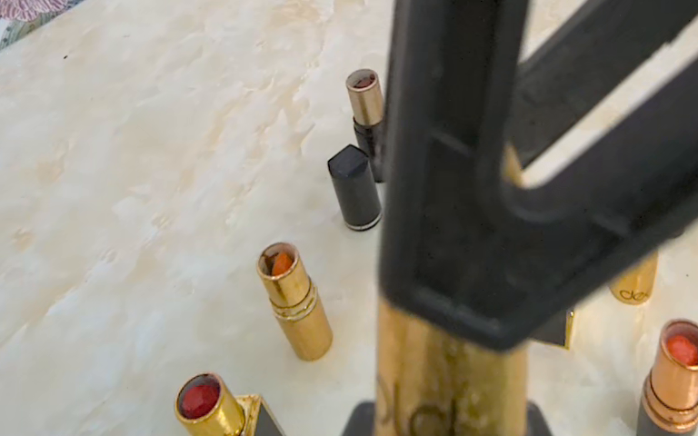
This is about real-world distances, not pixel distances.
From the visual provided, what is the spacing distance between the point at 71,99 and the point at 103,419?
23.7cm

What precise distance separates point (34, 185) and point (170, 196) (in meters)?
0.09

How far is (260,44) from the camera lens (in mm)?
458

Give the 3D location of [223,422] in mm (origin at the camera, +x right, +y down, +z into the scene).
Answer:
(-39, 60, 229)

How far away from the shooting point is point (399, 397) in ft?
0.23

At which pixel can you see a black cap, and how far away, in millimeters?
(354, 183), 312 millimeters

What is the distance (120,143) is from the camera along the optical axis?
0.42 meters

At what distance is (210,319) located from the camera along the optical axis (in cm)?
32.3

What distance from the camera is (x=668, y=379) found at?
0.645ft

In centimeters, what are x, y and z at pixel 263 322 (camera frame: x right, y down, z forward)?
(-3.7, 4.2, 31.5)

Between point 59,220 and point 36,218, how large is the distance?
0.051ft

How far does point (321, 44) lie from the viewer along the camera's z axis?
0.44 meters

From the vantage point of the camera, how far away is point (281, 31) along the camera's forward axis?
46.1 centimetres

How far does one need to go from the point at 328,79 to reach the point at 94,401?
214mm

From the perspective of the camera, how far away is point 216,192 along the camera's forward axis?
14.76 inches
